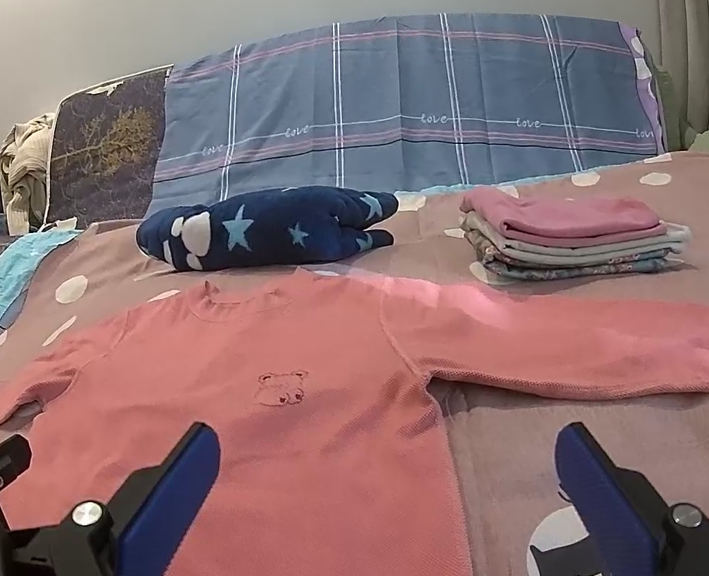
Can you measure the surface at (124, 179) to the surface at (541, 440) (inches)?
50.2
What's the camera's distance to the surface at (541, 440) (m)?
0.241
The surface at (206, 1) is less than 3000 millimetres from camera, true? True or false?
true
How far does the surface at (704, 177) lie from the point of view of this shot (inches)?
22.9
